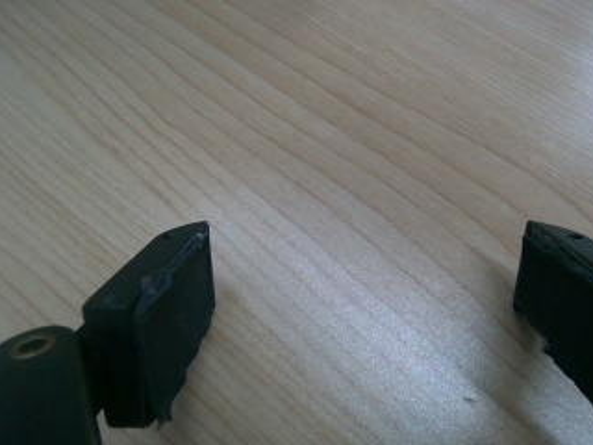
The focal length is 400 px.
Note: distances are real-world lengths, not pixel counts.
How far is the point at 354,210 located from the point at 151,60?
9.8 centimetres

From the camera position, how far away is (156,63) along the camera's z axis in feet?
0.500

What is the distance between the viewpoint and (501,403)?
0.088 meters

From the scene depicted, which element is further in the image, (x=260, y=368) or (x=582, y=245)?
(x=260, y=368)

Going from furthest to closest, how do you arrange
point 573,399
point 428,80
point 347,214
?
point 428,80 > point 347,214 > point 573,399

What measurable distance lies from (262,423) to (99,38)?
0.503 feet

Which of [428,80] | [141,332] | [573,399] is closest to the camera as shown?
[141,332]

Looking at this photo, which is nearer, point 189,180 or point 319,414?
point 319,414

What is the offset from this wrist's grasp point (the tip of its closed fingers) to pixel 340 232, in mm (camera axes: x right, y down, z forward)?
(-6, -6, 1)

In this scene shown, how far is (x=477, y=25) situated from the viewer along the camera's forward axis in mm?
151

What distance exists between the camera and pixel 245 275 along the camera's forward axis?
10.9 cm

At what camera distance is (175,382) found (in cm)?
7.3

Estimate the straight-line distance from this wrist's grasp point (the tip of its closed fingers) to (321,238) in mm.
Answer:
12

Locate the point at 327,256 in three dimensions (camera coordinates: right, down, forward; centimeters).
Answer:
(0.9, 0.9, 10.9)

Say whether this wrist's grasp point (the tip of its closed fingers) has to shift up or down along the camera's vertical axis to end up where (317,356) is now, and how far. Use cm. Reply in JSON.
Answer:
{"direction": "down", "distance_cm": 2.4}

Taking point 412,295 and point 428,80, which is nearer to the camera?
point 412,295

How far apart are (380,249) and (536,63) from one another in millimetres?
96

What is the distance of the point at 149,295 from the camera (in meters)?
0.066

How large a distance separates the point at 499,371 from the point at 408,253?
36 mm

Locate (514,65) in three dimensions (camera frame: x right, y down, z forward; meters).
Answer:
(0.079, -0.057, 0.139)

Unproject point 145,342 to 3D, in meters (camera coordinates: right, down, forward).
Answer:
(-0.023, 0.019, 0.064)

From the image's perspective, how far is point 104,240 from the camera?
0.118 metres

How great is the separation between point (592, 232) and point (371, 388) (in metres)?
0.076

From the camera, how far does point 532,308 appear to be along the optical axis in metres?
0.084

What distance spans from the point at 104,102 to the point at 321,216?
3.47 inches

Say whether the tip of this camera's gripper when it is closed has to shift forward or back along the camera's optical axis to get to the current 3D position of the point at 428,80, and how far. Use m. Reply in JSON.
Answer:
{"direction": "forward", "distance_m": 0.027}

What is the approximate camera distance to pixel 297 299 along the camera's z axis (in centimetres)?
10.4
